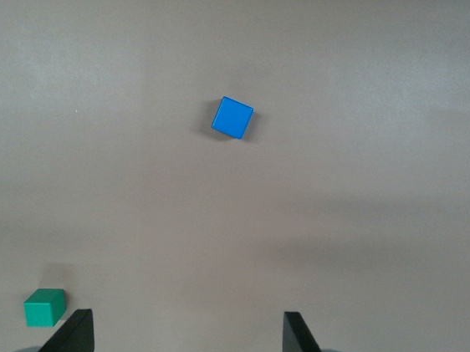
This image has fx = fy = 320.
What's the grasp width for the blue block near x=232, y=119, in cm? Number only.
4.9

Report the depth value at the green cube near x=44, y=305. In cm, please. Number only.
56.4

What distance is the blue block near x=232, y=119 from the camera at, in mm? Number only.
486

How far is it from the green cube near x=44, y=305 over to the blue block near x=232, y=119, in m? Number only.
0.453

